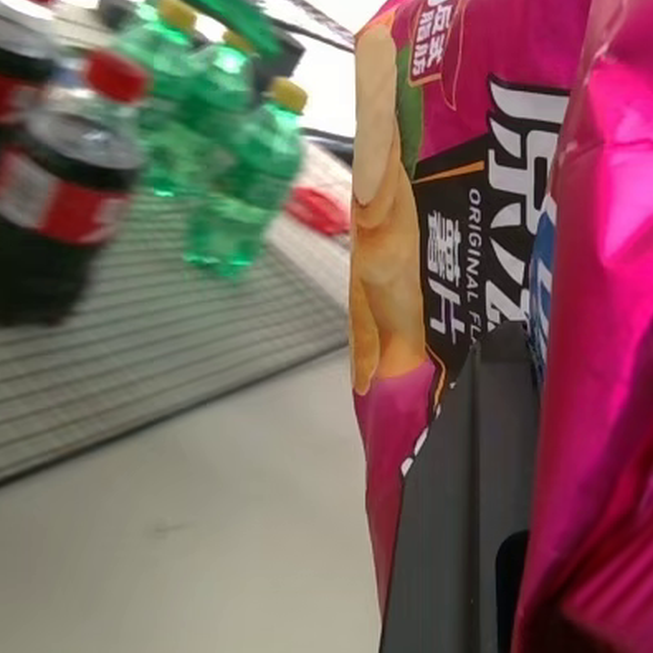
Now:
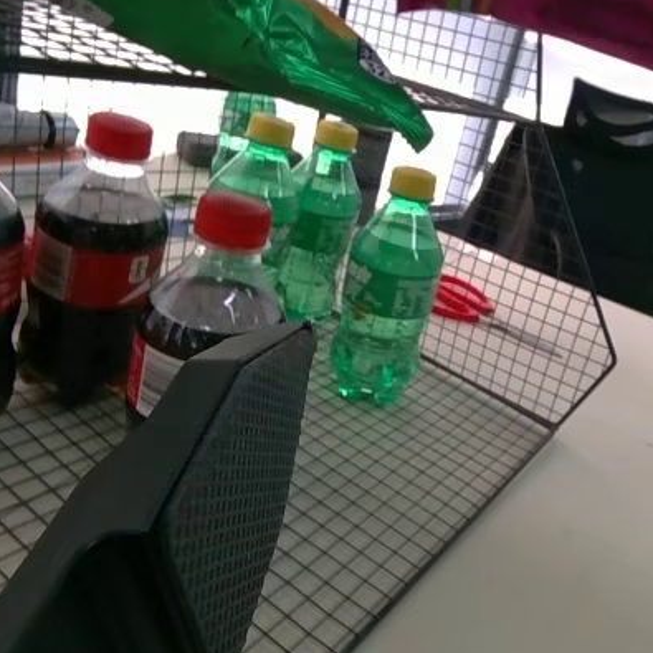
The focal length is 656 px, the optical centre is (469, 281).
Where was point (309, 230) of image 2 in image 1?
[195, 112]
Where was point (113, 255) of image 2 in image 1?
[5, 78]
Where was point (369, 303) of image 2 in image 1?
[228, 186]
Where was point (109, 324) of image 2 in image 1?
out of view
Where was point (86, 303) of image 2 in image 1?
out of view
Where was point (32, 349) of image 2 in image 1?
out of view
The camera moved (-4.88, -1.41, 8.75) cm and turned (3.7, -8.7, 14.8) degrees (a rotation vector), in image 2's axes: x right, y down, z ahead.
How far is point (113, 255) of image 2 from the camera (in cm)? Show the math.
Same point in image 1: (5, 78)
Lens distortion: too large to triangulate
Depth ≈ 31.6 cm
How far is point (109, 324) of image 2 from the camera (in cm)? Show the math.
Same point in image 1: out of view, so can't triangulate
Depth ≈ 33.3 cm
